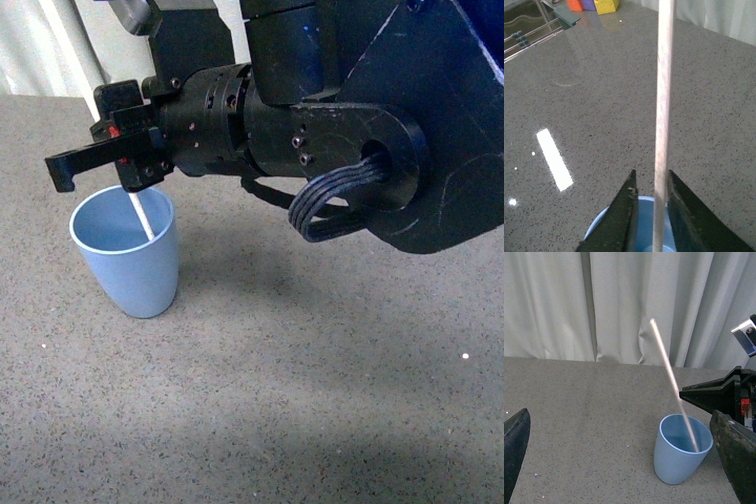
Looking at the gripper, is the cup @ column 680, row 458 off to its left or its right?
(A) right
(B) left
A

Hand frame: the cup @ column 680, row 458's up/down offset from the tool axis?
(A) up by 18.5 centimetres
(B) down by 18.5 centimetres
B

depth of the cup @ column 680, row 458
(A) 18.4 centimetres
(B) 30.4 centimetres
B

